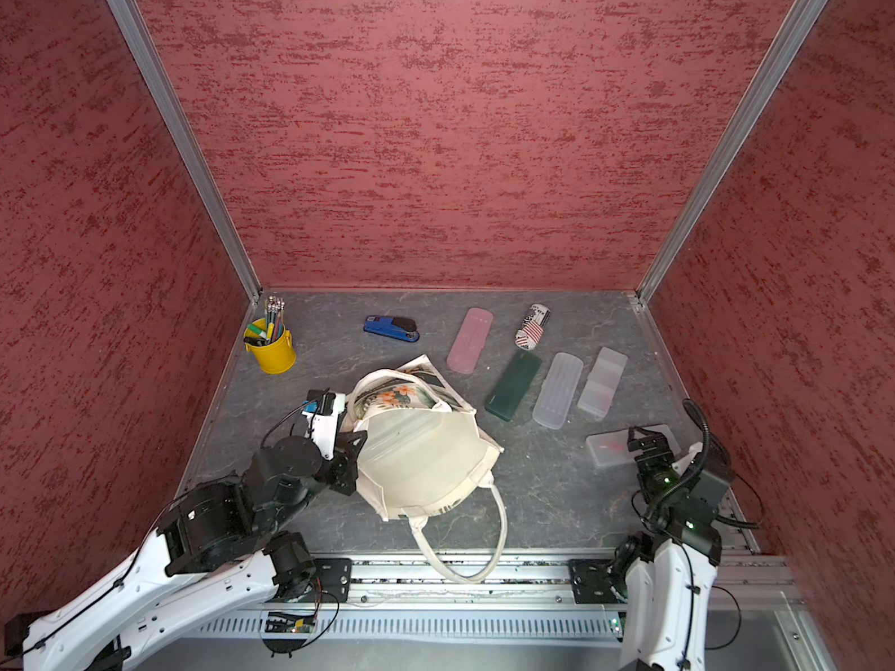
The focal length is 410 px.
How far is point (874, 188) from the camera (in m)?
0.622
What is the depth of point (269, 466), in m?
0.441
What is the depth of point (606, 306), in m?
1.202
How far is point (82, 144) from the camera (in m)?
0.651
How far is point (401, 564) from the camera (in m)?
0.790
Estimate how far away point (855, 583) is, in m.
0.650
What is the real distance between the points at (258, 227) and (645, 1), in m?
0.970
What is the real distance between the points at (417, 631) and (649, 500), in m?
0.485
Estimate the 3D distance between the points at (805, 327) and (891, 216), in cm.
21.3
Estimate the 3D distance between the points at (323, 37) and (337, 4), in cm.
6.0
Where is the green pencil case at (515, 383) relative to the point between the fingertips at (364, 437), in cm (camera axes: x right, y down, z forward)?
32.0, -3.9, 36.7
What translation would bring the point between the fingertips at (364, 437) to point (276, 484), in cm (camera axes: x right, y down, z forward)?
-6.0, -0.6, -21.8
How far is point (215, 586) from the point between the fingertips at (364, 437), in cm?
29.1
